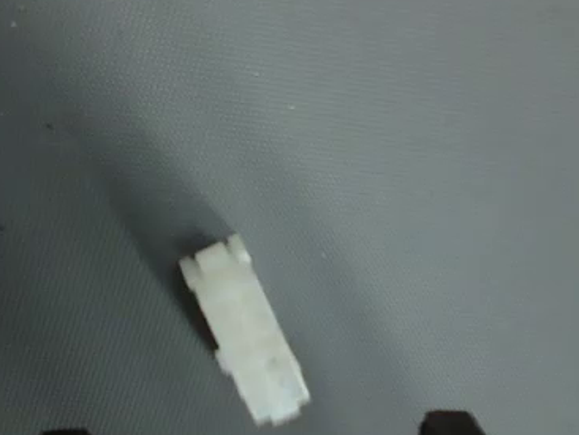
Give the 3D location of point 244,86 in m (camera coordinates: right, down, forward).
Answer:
(-0.008, -0.022, 0.161)

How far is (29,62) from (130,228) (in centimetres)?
3.2

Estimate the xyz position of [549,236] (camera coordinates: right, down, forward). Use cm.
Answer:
(4.7, 0.3, 17.8)

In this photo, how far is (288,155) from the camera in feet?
0.540

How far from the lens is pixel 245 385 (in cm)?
16.2

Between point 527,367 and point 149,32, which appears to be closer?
point 149,32

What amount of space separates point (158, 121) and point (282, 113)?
0.82 inches

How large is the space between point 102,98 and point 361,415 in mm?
74

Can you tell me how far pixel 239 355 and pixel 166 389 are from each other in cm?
1.6

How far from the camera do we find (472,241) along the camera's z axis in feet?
0.575

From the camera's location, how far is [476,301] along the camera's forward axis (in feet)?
0.583

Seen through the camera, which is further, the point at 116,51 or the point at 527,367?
the point at 527,367

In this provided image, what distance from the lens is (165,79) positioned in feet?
0.516

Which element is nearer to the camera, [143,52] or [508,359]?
[143,52]

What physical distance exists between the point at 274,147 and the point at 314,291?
0.027 metres

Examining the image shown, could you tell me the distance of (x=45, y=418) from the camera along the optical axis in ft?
0.535

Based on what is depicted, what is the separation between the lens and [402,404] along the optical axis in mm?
178

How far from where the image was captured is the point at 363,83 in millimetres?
165

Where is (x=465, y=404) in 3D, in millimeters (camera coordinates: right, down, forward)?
(32, 35, 181)

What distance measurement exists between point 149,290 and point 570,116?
80mm

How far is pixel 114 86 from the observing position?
0.156m
